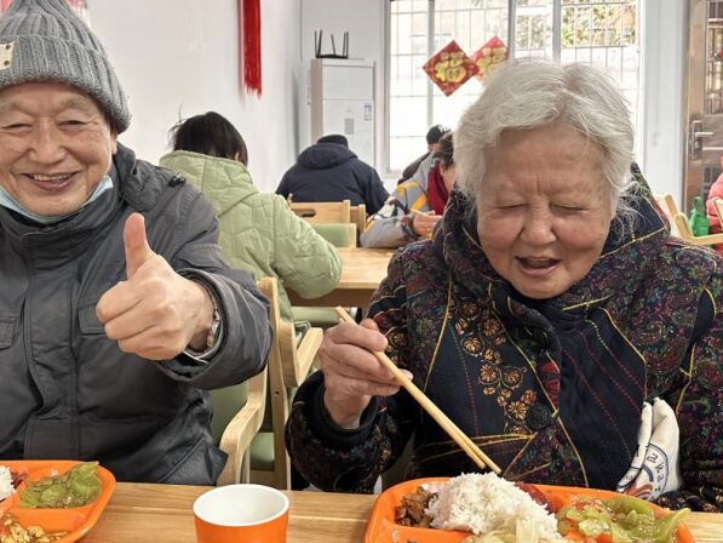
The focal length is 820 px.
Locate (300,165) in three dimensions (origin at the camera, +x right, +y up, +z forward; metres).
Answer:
(-0.35, 0.61, 4.69)

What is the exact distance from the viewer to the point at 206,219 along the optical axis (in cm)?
139

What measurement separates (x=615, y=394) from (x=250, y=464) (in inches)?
36.4

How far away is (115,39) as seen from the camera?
2743 mm

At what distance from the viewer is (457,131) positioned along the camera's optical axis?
1.34 m

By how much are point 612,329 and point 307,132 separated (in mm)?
5997

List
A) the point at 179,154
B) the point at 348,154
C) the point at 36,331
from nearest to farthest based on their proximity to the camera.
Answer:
the point at 36,331 < the point at 179,154 < the point at 348,154

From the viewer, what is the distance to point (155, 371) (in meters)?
1.27

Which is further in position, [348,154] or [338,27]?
[338,27]

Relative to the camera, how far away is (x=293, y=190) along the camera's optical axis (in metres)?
4.68

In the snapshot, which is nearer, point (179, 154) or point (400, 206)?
point (179, 154)

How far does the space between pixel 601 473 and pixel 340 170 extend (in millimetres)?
3572

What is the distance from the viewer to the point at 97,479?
0.97m

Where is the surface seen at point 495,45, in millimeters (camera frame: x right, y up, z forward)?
(1179, 1993, 7281)

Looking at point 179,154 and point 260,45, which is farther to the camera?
point 260,45

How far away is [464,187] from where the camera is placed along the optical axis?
4.41ft

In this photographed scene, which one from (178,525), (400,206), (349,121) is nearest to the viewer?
(178,525)

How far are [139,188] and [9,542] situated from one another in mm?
669

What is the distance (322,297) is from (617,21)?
542 centimetres

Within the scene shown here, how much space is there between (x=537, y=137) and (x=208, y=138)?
1.50 metres

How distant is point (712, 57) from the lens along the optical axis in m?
6.98

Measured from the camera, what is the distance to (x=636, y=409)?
4.17 feet

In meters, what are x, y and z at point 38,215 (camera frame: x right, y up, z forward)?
(-0.51, 0.09, 1.25)
